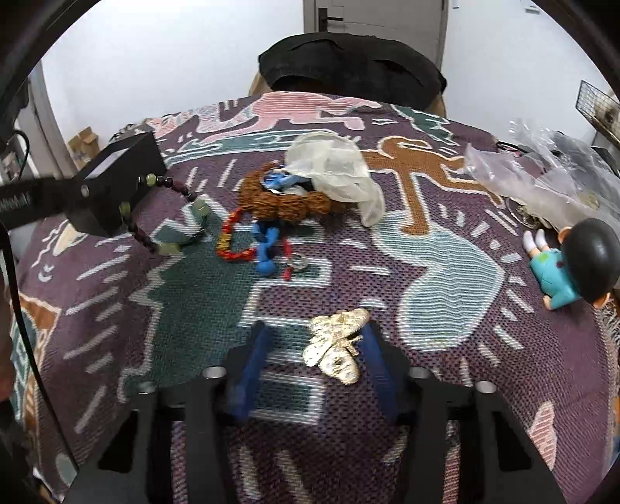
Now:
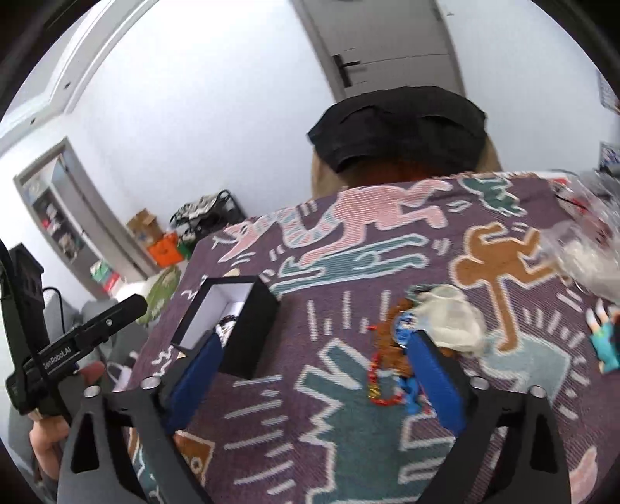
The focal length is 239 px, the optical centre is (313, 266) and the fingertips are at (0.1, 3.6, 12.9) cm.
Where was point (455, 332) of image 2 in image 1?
[335, 176]
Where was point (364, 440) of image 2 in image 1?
[196, 303]
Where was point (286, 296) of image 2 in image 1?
[175, 165]
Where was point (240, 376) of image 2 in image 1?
[104, 236]
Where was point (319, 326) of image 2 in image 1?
[193, 185]
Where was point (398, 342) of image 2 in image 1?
[263, 184]
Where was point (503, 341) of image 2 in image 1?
[409, 223]
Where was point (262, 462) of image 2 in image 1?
[91, 329]
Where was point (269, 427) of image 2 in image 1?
[108, 284]
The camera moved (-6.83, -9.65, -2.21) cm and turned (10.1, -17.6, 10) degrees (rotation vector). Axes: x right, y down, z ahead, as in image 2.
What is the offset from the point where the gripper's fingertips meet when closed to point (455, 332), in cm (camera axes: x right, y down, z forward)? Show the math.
In image 1: (335, 176)
Lens distortion: too large to triangulate
Estimated depth ≈ 17.3 cm
Right of the camera ≈ 12.1 cm
Down from the camera ≈ 5.6 cm
From the fingertips = (right, down, depth) - fingertips = (12.1, 5.6, 17.3) - (0.1, 3.6, 12.9) = (12.0, 2.0, 4.4) cm
Would the fingertips close on that exact spot? no
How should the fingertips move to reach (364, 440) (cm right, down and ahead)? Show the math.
In image 1: (196, 303)
Lens distortion: too large to triangulate
Estimated depth ≈ 16.7 cm
Right of the camera ≈ 4.5 cm
Down from the camera ≈ 15.4 cm
From the fingertips = (right, down, depth) - fingertips = (4.5, 15.4, 16.7) - (0.1, 3.6, 12.9) = (4.4, 11.8, 3.8) cm
Would the fingertips close on that exact spot? no
